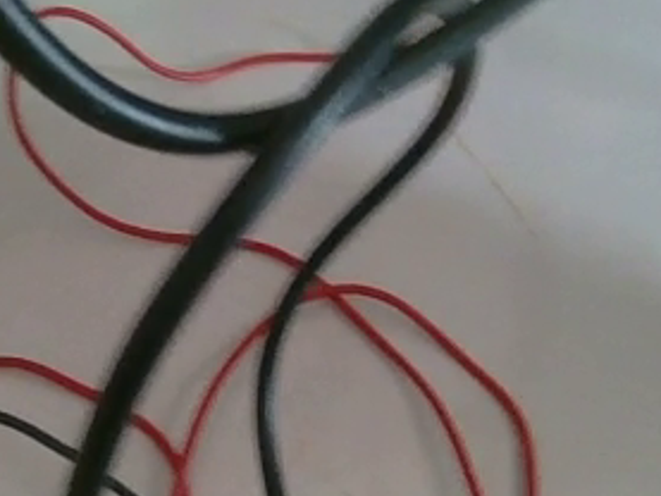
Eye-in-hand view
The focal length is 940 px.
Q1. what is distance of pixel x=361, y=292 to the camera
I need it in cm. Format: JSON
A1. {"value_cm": 31.1}

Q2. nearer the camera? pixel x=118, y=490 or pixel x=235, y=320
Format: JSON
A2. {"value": "pixel x=118, y=490"}

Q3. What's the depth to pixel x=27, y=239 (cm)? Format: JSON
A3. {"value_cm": 30.1}

